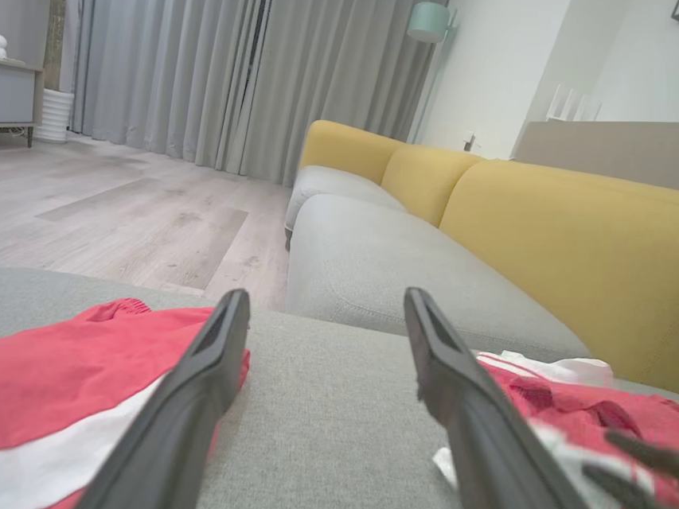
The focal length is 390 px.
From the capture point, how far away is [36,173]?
1.91m

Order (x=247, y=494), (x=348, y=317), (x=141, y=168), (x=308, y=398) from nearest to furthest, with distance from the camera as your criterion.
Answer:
(x=247, y=494) → (x=308, y=398) → (x=348, y=317) → (x=141, y=168)

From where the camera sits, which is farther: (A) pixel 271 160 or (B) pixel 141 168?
(A) pixel 271 160

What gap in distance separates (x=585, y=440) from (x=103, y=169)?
9.012 feet

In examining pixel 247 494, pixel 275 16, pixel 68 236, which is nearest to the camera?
pixel 247 494

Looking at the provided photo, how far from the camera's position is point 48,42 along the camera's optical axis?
8.209 feet

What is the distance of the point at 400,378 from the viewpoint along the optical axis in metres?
0.38

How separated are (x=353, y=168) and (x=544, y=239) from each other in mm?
1901

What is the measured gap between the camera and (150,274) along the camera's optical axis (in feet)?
4.11

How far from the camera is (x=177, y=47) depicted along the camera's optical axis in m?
3.23

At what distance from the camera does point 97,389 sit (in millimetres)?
217

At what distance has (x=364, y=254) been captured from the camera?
0.86 metres

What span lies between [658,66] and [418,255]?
1.41 metres

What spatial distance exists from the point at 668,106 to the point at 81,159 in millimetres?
3054

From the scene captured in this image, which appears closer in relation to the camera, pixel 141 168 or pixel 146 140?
pixel 141 168

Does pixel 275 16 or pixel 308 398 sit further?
pixel 275 16

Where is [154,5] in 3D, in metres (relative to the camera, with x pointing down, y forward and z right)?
(-2.024, 3.116, -1.497)

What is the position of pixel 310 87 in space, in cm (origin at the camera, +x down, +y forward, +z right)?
(-146.3, 344.1, -25.1)

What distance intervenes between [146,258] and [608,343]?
135.6 cm

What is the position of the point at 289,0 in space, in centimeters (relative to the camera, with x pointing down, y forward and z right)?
(-209.4, 322.9, -41.3)

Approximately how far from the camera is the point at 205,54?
326.9 centimetres

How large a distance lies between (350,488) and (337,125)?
2797mm

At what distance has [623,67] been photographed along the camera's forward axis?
5.584 feet
